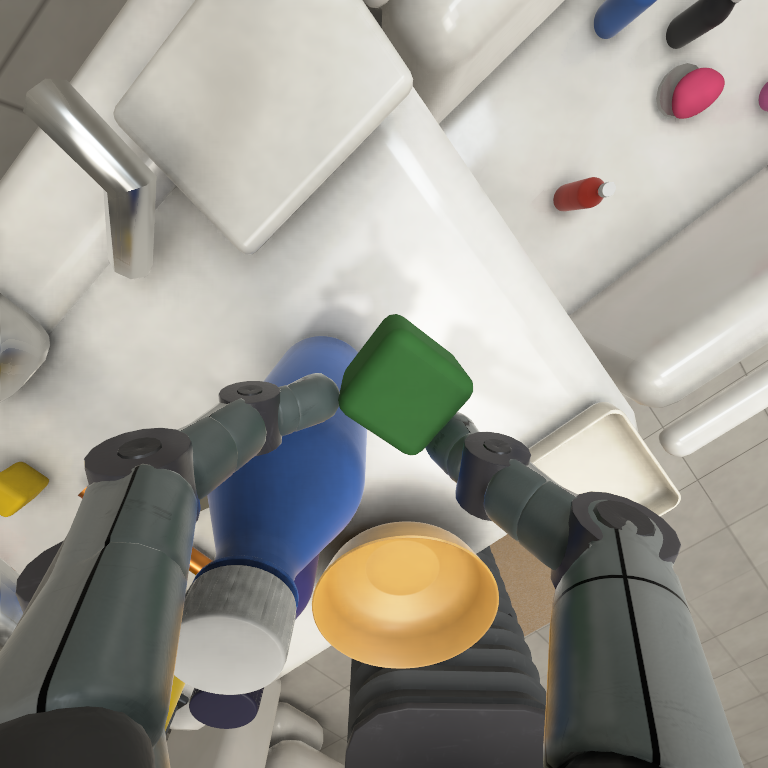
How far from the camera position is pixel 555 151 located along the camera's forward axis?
895 mm

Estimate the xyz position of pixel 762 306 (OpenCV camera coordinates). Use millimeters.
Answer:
(674, -138, 661)

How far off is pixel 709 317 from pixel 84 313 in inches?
36.90

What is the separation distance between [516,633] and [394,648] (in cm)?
39.0

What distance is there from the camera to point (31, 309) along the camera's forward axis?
27.3 cm

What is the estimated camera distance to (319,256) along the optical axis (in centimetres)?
27.2

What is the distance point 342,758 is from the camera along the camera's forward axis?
79.60 inches

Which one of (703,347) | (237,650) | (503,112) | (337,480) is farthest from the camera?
(503,112)

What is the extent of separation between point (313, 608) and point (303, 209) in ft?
1.091

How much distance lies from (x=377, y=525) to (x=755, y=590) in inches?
85.99

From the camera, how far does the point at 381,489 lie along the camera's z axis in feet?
1.148

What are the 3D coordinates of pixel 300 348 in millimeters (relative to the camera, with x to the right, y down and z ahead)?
(-59, -25, 261)

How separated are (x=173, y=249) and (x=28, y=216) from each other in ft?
0.294

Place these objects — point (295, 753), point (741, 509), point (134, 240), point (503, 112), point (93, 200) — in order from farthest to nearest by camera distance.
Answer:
point (295, 753) → point (741, 509) → point (503, 112) → point (93, 200) → point (134, 240)

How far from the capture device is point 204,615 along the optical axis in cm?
9.7

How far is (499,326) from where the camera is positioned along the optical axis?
0.295 metres

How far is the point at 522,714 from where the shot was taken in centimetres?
50.9

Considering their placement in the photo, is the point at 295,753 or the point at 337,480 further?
the point at 295,753

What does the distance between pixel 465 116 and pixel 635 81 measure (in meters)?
0.390

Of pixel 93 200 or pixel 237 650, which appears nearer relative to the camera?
pixel 237 650

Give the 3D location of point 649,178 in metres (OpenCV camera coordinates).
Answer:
(0.658, -0.510, 0.922)

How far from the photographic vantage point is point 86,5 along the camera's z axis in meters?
0.269

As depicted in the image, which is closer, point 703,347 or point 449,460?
point 449,460
